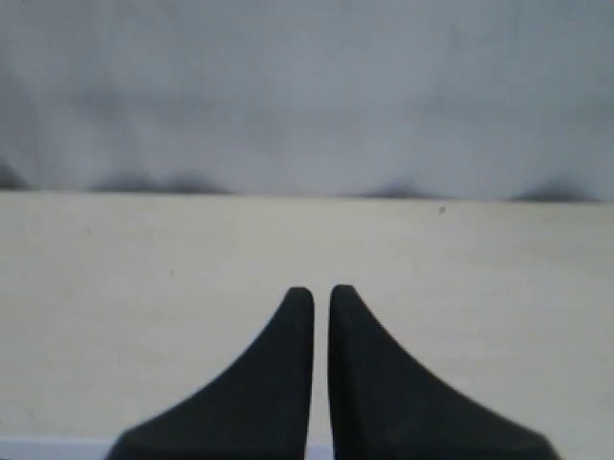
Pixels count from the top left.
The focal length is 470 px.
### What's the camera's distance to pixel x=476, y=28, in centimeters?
34.9 cm

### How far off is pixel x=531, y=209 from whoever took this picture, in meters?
0.477 m

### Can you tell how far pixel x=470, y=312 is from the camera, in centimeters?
41.3 cm

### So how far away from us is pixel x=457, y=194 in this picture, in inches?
19.7 in

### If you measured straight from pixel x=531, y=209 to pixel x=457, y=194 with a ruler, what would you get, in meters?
0.072 m

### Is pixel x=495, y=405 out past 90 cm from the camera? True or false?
false

